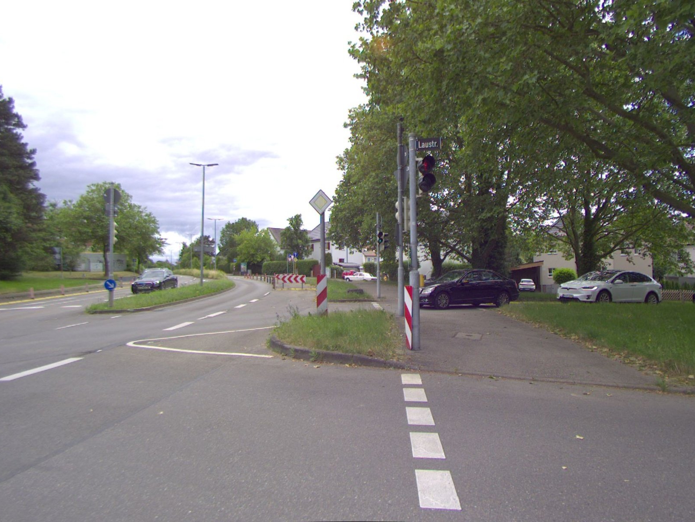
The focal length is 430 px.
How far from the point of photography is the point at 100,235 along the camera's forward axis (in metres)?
63.5

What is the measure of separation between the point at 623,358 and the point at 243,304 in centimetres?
1272

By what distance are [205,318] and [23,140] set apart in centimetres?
2955

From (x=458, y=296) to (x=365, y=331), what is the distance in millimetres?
8868

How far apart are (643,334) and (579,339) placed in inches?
47.5

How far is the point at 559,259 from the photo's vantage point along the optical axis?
5238cm

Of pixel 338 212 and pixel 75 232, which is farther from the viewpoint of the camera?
pixel 75 232

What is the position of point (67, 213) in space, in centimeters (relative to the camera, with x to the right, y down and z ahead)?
(-3705, -604, 5788)

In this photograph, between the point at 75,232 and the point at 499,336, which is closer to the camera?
the point at 499,336

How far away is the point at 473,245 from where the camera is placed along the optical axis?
28.2 meters

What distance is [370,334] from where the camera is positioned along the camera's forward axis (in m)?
7.12

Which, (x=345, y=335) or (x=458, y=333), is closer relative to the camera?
(x=345, y=335)

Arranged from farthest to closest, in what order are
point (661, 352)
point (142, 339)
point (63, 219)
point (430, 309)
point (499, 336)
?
point (63, 219)
point (430, 309)
point (142, 339)
point (499, 336)
point (661, 352)

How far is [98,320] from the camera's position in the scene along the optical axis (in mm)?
12258

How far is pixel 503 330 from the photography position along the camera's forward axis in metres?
8.60

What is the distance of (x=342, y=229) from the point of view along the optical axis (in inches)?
1606

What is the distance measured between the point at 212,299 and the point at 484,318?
533 inches

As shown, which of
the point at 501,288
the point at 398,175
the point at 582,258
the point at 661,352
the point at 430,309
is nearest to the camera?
the point at 661,352

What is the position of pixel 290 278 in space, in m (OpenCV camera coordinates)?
(-4.13, 1.20, 31.18)

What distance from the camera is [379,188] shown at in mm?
26249

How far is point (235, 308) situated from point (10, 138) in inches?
1043

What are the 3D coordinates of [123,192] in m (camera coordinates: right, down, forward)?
(-32.45, -9.50, 63.14)

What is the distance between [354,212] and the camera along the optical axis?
31.4 metres
